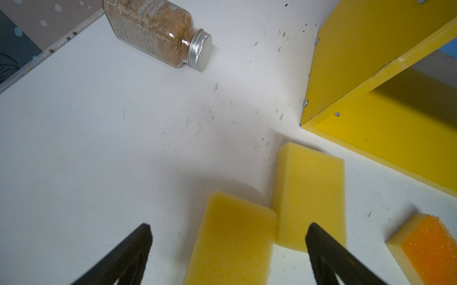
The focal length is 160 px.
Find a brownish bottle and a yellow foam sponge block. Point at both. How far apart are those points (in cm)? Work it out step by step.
Brownish bottle: pixel (153, 25), depth ≈ 17.5 cm
Yellow foam sponge block: pixel (230, 258), depth ≈ 14.0 cm
Gap across the image ≈ 22.9 cm
Depth gap = 17.5 - 14.0 = 3.5 cm
Straight-line distance = sqrt(gap across the image^2 + depth gap^2) = sqrt(22.9^2 + 3.5^2) = 23.2 cm
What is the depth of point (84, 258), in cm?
14.1
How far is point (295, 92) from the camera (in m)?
0.242
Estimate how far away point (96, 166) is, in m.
0.166
